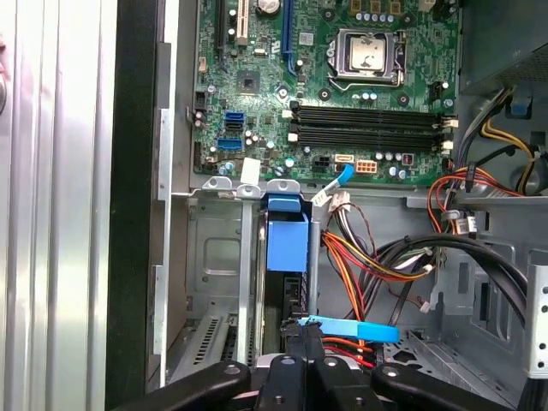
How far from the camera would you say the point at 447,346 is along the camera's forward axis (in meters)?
0.31

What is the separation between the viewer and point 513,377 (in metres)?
0.23

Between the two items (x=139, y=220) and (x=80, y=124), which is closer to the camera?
(x=139, y=220)

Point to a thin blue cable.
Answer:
(347,329)

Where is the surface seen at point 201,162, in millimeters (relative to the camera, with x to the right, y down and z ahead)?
(-66, -44, 311)

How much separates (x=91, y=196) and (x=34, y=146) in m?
0.07

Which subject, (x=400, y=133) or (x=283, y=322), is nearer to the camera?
(x=283, y=322)

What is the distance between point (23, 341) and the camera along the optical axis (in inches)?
12.89

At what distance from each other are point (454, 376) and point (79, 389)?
340 millimetres

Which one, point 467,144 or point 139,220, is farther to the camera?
point 467,144

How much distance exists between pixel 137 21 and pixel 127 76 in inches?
1.03

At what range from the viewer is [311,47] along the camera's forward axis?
0.31 meters

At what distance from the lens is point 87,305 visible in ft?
1.08

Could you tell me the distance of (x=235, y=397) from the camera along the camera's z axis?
0.10 m

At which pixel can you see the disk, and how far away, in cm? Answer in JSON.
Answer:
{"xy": [287, 258], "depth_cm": 17.7}

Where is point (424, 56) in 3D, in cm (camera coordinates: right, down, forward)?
(14.2, -14.5, 31.7)

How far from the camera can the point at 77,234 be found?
0.33m

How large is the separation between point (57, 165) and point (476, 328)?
1.325 ft

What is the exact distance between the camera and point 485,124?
0.30 meters
